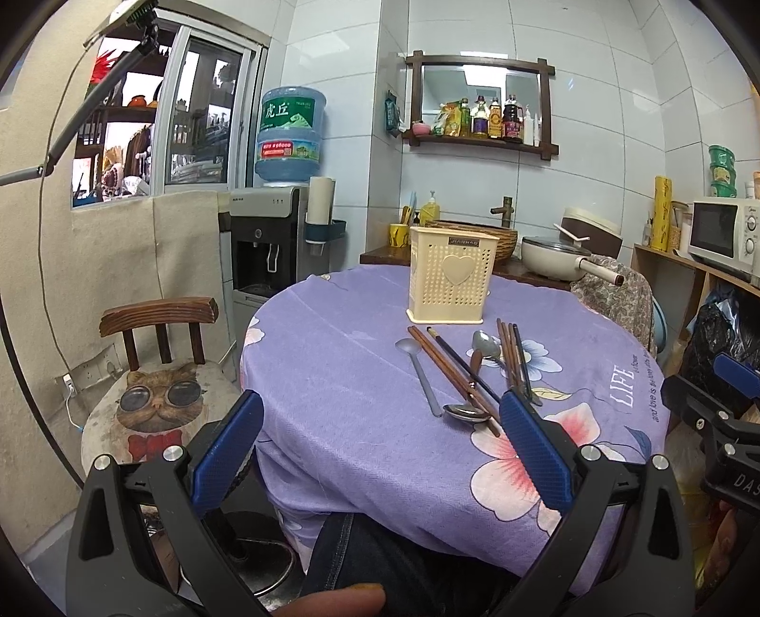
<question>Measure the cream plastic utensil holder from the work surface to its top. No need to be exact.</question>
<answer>6 in.</answer>
